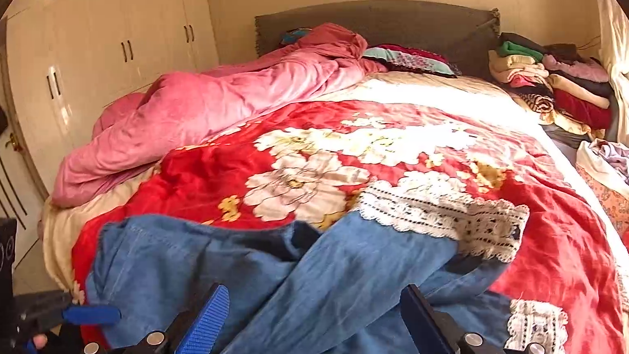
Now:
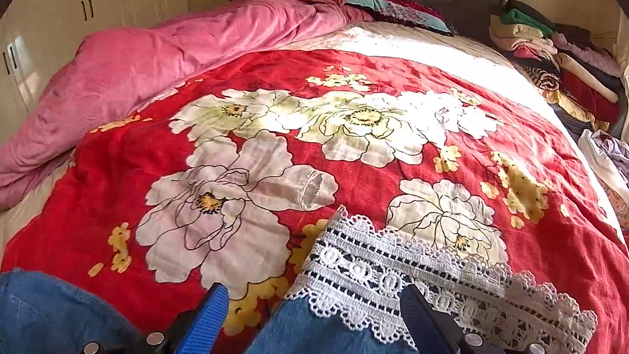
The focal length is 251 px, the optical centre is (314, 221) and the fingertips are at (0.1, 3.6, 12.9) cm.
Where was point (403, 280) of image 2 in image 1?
[407, 208]
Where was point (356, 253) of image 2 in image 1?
[382, 196]
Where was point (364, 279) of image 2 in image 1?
[388, 206]
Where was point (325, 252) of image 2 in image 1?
[366, 195]
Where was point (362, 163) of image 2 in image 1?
[382, 164]
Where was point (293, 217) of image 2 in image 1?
[346, 187]
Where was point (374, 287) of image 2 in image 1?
[392, 209]
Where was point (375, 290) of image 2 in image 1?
[393, 210]
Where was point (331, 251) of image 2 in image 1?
[369, 195]
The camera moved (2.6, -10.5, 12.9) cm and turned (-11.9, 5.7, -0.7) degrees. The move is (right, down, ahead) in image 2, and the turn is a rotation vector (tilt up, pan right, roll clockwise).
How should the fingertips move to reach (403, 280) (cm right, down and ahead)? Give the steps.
Same point in image 1: (407, 208)
Lens distortion: small
Corrected for the turn = (407, 208) rotated by (11.9, -5.7, 0.7) degrees = (382, 157)
Shift in y = 157 - 280 = -123 px
Pixels from centre = 157 - 221 = -64 px
Depth = (focal length * move down - pixels from centre * move ahead) / shift = (251 * (-10.5) - (-64) * 12.9) / (-123) = (-2635.5 - (-825.6)) / (-123) = -1809.9 / (-123) = 14.7 cm
Right of the camera ≈ 5.6 cm
Down from the camera ≈ 3.7 cm
Offset = (right, down, depth) - fingertips = (5.6, 3.7, 14.7) - (0.1, 3.6, 12.9) = (5.5, 0.1, 1.8) cm
Between the fingers? no
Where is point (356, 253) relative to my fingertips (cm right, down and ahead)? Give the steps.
Same point in image 1: (382, 196)
Lens distortion: small
Corrected for the turn = (382, 196) rotated by (11.9, -5.7, 0.7) degrees = (359, 143)
Shift in y = 143 - 253 = -110 px
Pixels from centre = 143 - 221 = -78 px
Depth = (focal length * move down - pixels from centre * move ahead) / shift = (251 * (-10.5) - (-78) * 12.9) / (-110) = (-2635.5 - (-1006.2)) / (-110) = -1629.3 / (-110) = 14.8 cm
Right of the camera = (x - centre x) * depth / focal length = (356 - 314) * 14.8 / 251 = 2.5 cm
Down from the camera = (y - centre y) * depth / focal length = (253 - 221) * 14.8 / 251 = 1.9 cm
Offset = (right, down, depth) - fingertips = (2.5, 1.9, 14.8) - (0.1, 3.6, 12.9) = (2.4, -1.7, 1.9) cm
Between the fingers? no
